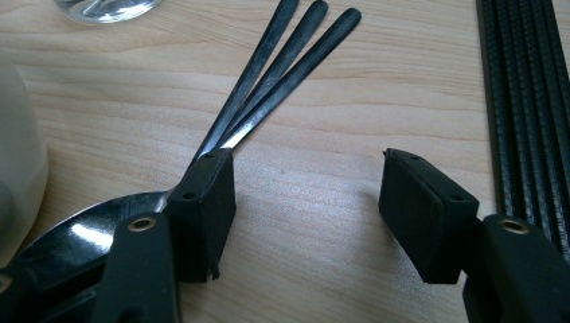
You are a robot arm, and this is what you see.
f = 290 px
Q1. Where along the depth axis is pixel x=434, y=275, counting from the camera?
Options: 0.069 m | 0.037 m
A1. 0.069 m

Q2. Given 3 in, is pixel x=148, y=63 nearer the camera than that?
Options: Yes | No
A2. No

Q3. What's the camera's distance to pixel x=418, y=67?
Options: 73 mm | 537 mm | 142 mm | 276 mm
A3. 142 mm

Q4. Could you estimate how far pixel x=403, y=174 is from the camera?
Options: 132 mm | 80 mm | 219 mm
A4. 80 mm

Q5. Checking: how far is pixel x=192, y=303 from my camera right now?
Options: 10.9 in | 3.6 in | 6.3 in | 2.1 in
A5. 3.6 in

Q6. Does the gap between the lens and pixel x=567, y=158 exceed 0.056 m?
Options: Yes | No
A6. Yes

